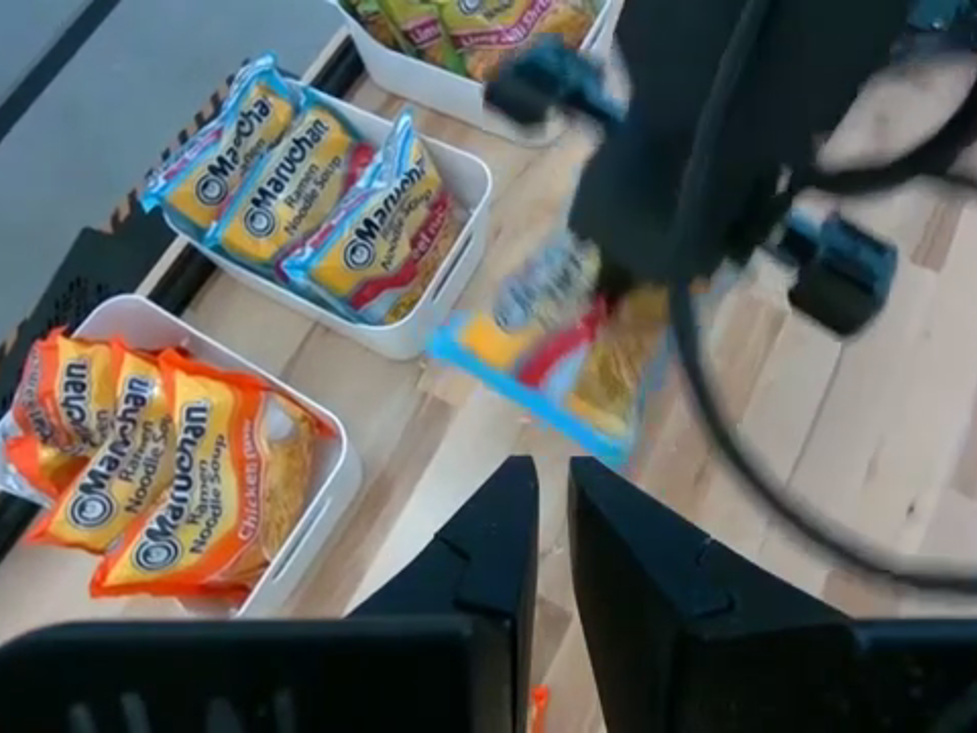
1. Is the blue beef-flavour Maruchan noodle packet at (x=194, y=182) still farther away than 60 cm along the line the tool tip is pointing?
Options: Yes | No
No
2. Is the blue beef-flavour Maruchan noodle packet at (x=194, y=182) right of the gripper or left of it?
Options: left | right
left
